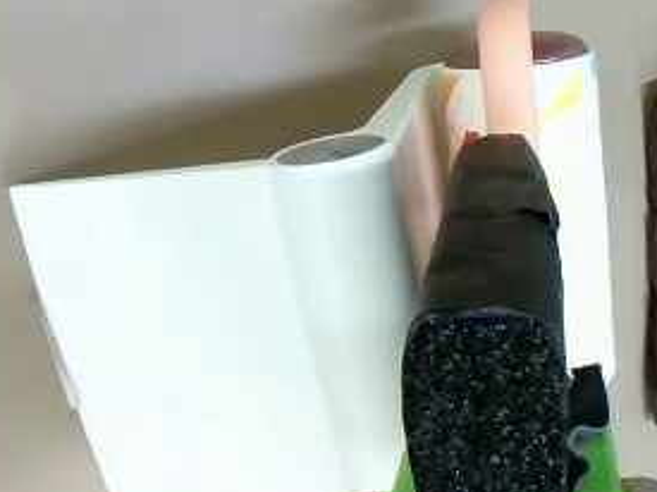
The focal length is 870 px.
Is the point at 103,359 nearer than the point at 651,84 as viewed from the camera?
Yes

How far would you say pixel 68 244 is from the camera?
21.9 cm

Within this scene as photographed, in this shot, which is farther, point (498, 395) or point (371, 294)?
point (371, 294)

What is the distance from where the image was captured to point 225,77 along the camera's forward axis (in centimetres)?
24.0

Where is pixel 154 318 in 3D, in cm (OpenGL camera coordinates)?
(-4.4, -1.8, -21.3)

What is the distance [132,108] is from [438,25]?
0.099m

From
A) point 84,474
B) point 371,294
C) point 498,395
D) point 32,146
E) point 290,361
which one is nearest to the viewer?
point 498,395

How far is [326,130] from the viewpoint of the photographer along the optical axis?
0.256 metres

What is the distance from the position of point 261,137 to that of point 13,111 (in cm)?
7.1

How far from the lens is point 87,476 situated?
24.9cm

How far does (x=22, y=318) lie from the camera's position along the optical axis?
232 millimetres

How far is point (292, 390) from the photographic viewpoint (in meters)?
0.201

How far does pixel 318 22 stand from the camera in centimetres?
24.8

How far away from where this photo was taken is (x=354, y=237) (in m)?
0.167

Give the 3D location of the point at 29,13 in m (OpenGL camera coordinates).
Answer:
(-0.080, 0.059, -0.215)

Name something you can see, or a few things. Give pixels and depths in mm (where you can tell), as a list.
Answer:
- roller [560,197]
- stand [194,340]: 210 mm

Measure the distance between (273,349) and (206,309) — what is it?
0.019 meters

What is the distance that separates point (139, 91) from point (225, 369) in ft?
0.260
